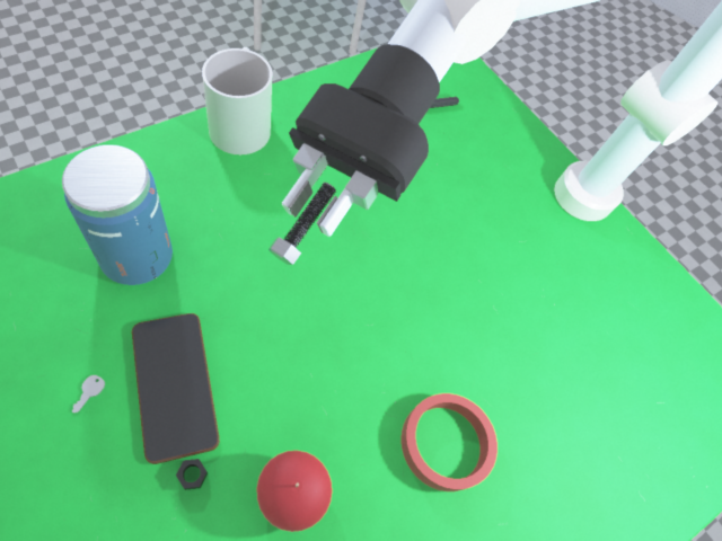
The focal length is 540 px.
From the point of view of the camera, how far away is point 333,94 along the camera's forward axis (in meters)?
0.371

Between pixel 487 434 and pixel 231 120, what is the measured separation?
46.6 centimetres

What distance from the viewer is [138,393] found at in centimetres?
53.9

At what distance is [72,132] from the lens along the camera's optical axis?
1771 millimetres

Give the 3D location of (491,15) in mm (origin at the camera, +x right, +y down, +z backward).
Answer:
(93, -184, -396)

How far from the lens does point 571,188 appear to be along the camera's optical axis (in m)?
0.734

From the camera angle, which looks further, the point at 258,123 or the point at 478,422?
the point at 258,123

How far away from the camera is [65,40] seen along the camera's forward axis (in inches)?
77.22

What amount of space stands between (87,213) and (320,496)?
0.331 meters

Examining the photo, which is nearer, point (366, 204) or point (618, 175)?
point (366, 204)

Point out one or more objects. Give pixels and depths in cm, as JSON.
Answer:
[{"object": "nut", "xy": [185, 468], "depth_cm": 51.2}, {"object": "jar", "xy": [119, 213], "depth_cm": 48.2}, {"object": "key", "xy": [89, 391], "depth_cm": 53.5}, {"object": "phone", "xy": [174, 389], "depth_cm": 54.6}]

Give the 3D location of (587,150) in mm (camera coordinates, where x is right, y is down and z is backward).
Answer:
(858, -458, -2125)

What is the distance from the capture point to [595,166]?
70.7 centimetres

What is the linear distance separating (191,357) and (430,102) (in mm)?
360

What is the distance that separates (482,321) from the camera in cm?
65.6

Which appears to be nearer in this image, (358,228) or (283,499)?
(283,499)

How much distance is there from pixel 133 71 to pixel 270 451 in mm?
1836

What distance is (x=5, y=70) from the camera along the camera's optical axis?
6.059ft
